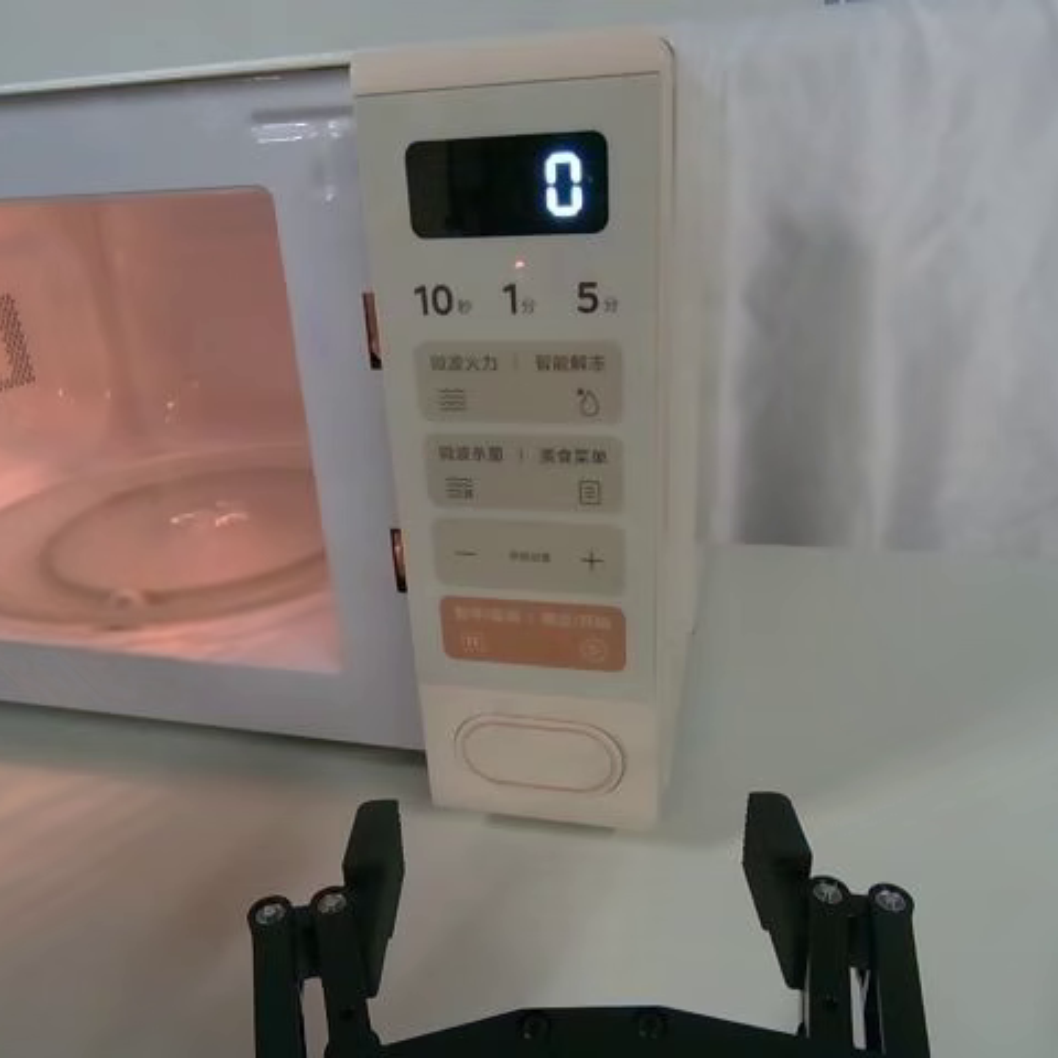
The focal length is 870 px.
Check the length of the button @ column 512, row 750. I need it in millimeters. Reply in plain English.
The object referred to as the button @ column 512, row 750 is roughly 57 millimeters long.
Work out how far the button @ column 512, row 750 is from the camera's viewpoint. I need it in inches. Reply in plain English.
The button @ column 512, row 750 has a depth from the camera of 11.5 inches.
